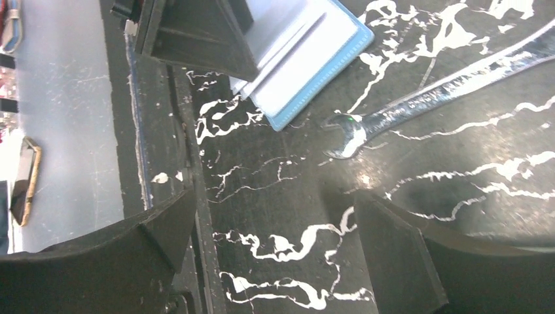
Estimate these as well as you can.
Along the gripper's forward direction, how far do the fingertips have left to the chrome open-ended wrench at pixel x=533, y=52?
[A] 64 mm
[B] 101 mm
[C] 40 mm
A
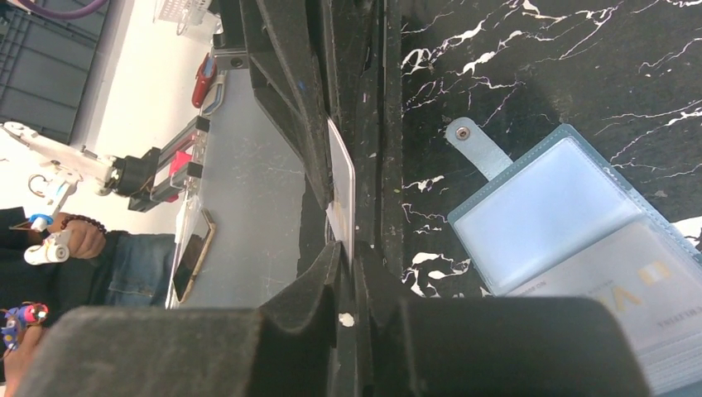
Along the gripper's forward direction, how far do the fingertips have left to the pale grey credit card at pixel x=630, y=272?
5 mm
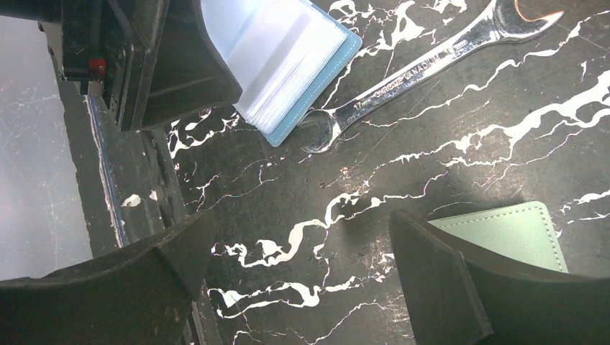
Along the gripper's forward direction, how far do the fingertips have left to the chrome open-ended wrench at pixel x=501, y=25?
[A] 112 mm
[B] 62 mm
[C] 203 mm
A
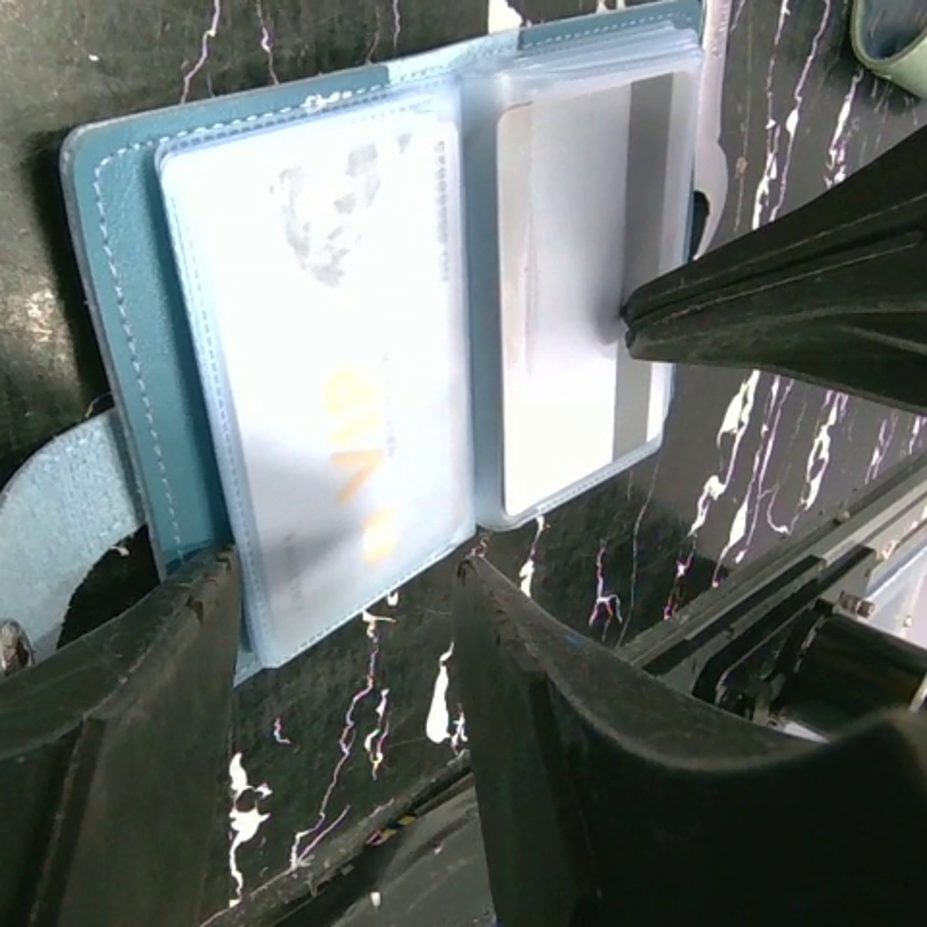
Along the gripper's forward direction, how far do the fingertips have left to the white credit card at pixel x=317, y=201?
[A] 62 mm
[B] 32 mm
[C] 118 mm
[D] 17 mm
B
